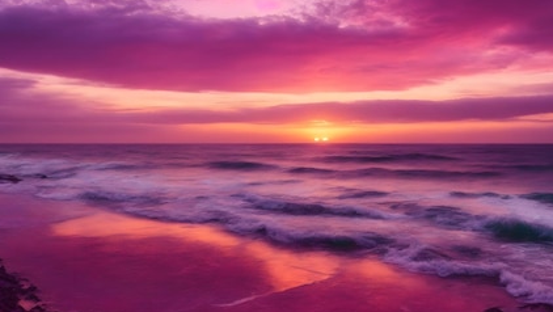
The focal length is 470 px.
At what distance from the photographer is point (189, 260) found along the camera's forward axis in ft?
40.1

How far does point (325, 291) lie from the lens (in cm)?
1016

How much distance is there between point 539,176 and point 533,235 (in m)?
27.3

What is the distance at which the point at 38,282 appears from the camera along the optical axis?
980cm

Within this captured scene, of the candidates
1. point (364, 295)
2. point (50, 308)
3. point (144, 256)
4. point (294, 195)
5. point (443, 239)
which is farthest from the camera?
point (294, 195)

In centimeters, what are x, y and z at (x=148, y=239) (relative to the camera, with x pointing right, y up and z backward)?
(-403, -262, -1457)

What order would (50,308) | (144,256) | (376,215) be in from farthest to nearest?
(376,215), (144,256), (50,308)

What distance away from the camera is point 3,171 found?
4324 cm

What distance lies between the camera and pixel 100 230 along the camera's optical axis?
15.7m

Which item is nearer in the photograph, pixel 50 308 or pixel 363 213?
pixel 50 308

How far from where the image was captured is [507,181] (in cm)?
3688

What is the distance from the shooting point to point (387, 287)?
10597 mm

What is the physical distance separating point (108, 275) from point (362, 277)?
19.3ft

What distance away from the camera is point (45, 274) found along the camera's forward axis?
10395 mm

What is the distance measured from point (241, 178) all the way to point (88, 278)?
28582 millimetres

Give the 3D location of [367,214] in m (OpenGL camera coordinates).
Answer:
(3.85, -2.48, -20.47)

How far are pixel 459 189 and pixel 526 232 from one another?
585 inches

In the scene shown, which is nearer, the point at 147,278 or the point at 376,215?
the point at 147,278

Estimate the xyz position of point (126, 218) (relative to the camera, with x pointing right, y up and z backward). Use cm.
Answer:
(-598, -248, -1832)

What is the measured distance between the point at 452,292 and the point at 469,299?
421 millimetres

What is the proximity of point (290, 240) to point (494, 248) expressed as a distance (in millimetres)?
6115

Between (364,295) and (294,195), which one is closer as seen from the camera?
(364,295)

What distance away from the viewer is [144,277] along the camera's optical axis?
1056 centimetres
